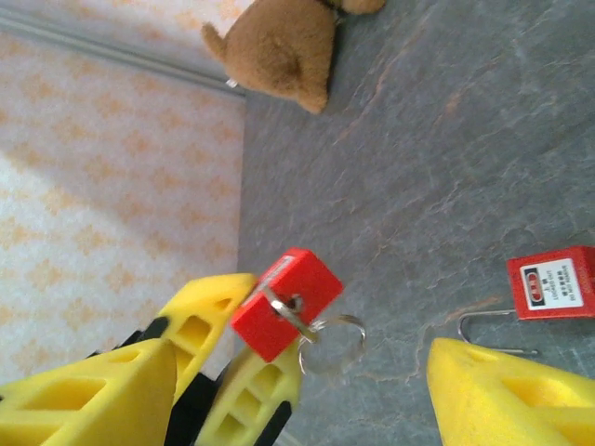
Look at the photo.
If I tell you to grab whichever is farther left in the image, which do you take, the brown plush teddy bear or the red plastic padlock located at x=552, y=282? the brown plush teddy bear
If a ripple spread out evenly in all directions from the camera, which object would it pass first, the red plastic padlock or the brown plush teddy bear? the red plastic padlock
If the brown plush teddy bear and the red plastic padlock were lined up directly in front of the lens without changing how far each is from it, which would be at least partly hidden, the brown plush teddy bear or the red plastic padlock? the brown plush teddy bear
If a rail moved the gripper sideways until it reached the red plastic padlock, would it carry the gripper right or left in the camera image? right
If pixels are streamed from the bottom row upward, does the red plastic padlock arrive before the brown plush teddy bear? yes
